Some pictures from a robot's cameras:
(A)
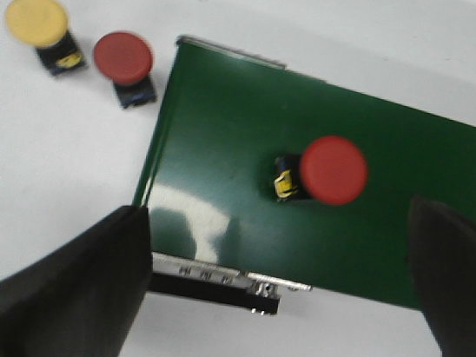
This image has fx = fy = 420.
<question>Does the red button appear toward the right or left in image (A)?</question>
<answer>right</answer>
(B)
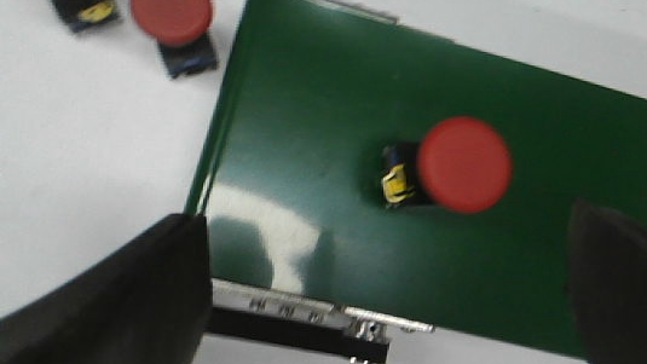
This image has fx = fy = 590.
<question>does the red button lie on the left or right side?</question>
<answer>right</answer>
